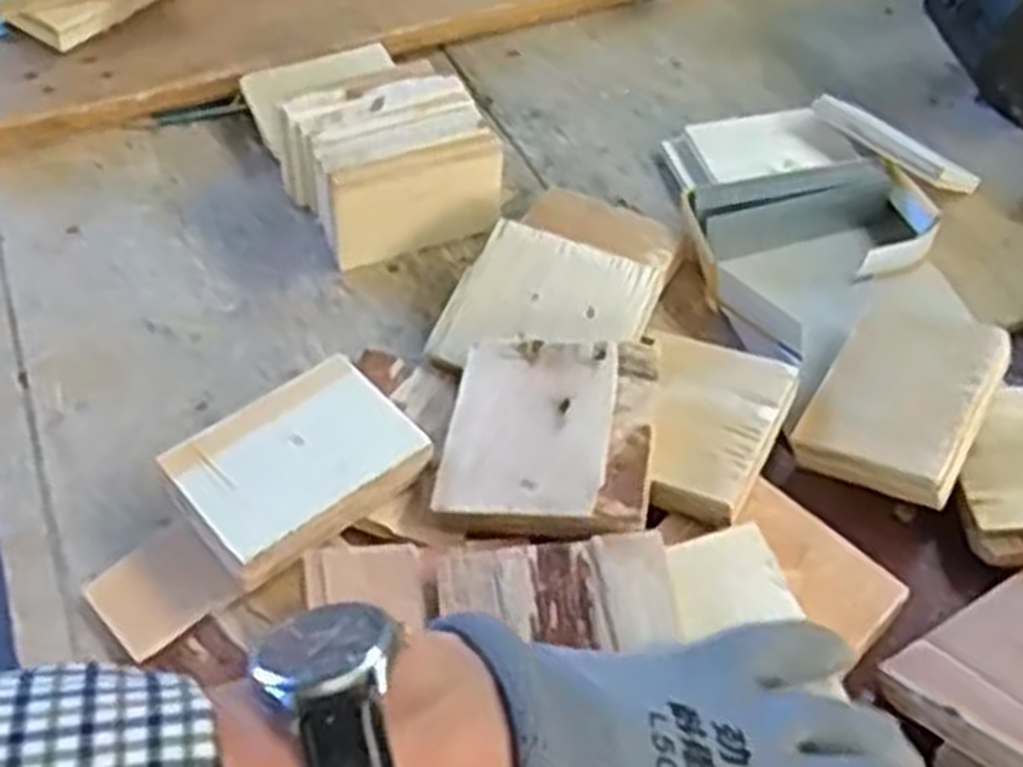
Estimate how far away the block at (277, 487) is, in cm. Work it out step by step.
Edge pixels: (196, 531), (393, 402)
Physical span ≈ 9.7 cm
Span in the image = √((393 - 196)² + (531 - 402)²) = 235 px
Focal length ≈ 1120 px
Distance = focal length · physical span / span in the image = 1120 · 9.7 / 235 = 46.2 cm
